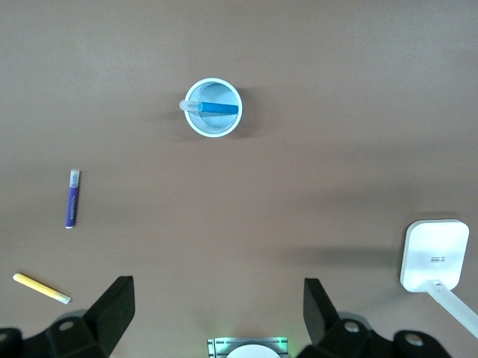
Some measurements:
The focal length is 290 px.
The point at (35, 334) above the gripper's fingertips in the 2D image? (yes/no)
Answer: no
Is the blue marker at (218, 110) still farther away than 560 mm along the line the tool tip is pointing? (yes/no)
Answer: no
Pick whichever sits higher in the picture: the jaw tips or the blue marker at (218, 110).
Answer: the blue marker at (218, 110)
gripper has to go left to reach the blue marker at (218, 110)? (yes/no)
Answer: yes
